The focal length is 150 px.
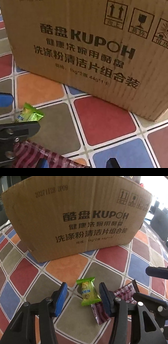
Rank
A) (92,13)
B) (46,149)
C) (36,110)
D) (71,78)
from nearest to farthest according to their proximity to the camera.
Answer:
(92,13) < (46,149) < (36,110) < (71,78)

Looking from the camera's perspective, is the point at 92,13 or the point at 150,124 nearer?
the point at 92,13

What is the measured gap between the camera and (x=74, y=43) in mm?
158

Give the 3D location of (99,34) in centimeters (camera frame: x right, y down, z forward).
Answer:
(1.5, -4.7, 13.7)

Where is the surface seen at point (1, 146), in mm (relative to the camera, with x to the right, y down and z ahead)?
(-61, 44, 94)

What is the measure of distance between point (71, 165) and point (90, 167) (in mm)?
23

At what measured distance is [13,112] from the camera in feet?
0.607

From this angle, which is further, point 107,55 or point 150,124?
point 150,124

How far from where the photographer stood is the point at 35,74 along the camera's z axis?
0.770 feet

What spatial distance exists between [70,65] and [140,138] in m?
0.124

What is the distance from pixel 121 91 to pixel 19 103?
0.134 metres

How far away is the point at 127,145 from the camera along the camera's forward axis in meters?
0.163

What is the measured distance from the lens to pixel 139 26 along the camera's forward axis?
11.4 centimetres

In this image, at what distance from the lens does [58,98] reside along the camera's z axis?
204 mm

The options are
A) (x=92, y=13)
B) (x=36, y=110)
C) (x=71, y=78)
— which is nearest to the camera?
(x=92, y=13)

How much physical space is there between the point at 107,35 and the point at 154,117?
116 mm

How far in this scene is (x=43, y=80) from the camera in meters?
0.226

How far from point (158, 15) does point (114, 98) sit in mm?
117

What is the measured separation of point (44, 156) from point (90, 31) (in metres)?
0.132

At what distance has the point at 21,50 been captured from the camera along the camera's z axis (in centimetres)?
20.2

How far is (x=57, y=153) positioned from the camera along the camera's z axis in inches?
5.72

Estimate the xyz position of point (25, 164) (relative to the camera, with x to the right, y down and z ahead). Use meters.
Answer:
(-0.061, 0.080, 0.132)
